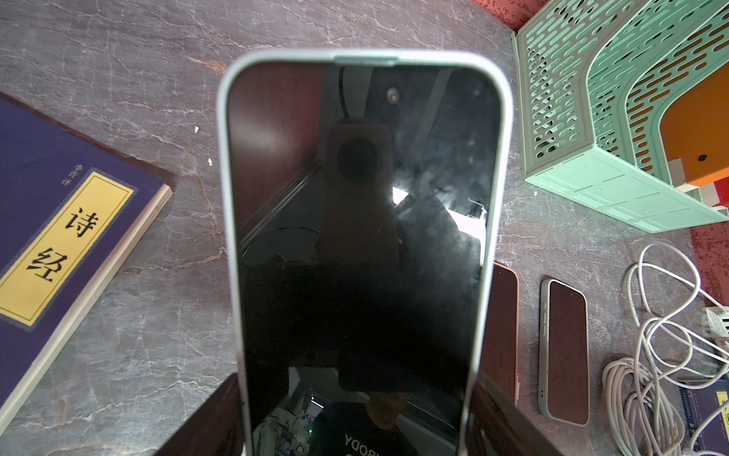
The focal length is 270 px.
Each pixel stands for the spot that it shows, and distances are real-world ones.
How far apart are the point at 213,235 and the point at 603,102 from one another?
0.53 metres

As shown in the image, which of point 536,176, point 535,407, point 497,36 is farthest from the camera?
point 497,36

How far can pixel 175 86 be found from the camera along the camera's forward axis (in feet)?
0.76

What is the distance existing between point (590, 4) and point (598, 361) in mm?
442

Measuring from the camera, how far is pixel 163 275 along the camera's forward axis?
7.76 inches

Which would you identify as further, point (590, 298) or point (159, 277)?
point (590, 298)

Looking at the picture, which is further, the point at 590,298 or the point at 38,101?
the point at 590,298

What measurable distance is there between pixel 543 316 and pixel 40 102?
52.4cm

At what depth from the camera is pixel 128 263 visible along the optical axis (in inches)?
7.48

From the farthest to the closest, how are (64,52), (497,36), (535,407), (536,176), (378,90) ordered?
(497,36), (536,176), (535,407), (64,52), (378,90)

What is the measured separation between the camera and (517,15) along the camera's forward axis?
0.50 metres

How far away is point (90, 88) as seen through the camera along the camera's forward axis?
20.5 cm

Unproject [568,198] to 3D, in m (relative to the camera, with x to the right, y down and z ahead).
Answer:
(0.318, -0.042, 0.436)

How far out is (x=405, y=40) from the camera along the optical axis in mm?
366

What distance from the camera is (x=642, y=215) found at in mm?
455

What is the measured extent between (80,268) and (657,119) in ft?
2.20

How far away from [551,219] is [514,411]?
1.344 ft

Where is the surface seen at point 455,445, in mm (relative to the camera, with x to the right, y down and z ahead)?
(28, 64, 87)

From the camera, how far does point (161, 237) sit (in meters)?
0.20

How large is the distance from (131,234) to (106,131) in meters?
0.09

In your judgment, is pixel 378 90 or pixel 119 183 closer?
pixel 378 90

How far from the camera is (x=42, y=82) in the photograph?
19.3cm

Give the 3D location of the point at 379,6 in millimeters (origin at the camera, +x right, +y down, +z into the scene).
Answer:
(19, -275, 361)
